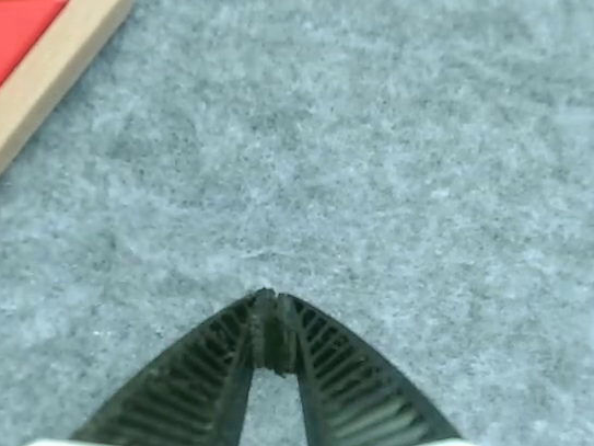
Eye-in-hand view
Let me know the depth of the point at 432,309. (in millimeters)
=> 139
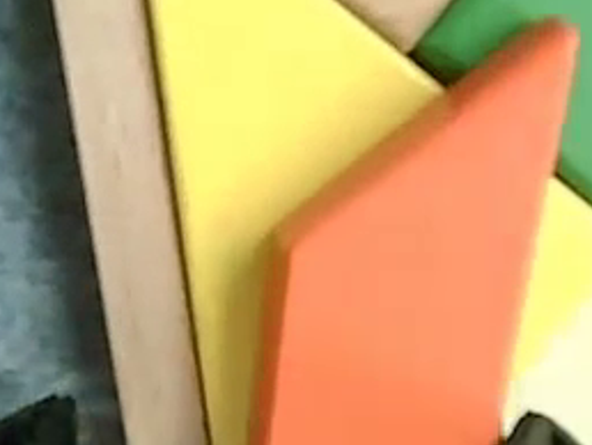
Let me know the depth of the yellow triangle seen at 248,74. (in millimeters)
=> 106
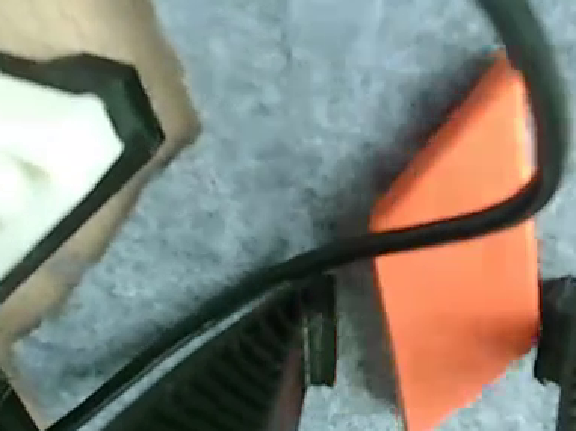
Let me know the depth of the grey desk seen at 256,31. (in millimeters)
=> 94
